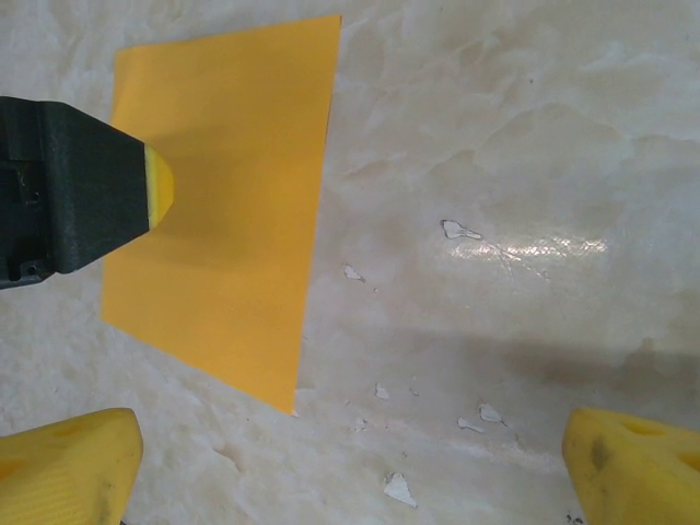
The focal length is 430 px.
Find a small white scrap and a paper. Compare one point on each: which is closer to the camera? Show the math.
Small white scrap: at (397, 487), depth ≈ 18.9 cm
Paper: at (232, 106), depth ≈ 23.7 cm
Depths: 18.9 < 23.7
Closer to the camera: small white scrap
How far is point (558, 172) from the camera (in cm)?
14.9
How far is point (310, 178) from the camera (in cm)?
20.9
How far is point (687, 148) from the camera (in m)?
0.13
